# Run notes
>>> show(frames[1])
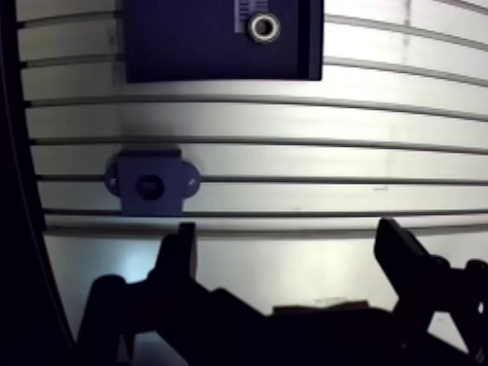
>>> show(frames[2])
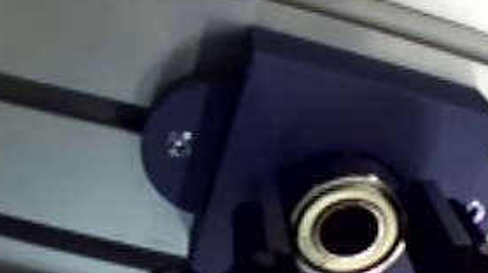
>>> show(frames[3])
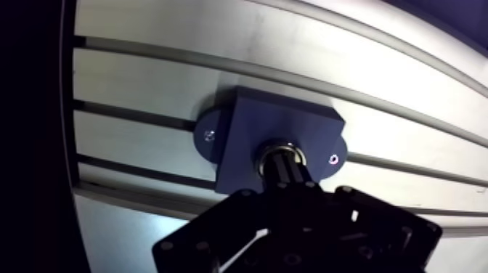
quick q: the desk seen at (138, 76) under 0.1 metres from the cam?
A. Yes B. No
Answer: B
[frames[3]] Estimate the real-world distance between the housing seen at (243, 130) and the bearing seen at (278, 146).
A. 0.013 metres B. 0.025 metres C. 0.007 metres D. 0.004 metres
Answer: B
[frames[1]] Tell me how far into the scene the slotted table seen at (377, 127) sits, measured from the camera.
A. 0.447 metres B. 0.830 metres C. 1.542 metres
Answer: A
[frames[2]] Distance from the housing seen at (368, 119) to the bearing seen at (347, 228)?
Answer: 0.030 metres.
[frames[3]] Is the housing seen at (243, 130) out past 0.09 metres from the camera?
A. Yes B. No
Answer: A
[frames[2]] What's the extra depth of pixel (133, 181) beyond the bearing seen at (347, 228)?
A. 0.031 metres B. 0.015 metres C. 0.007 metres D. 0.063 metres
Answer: A
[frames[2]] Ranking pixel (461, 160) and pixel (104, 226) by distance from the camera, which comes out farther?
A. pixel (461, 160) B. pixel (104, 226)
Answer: B
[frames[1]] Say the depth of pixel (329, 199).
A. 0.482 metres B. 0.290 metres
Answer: A
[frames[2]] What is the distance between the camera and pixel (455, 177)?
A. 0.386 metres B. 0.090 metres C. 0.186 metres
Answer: C
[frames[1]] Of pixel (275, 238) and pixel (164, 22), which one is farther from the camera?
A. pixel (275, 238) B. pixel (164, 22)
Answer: A
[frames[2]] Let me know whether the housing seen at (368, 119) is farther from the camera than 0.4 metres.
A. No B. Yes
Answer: A
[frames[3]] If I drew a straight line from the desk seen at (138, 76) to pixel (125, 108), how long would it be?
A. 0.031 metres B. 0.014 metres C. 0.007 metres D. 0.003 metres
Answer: A
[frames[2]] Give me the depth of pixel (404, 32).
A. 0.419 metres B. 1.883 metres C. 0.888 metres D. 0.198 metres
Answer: D
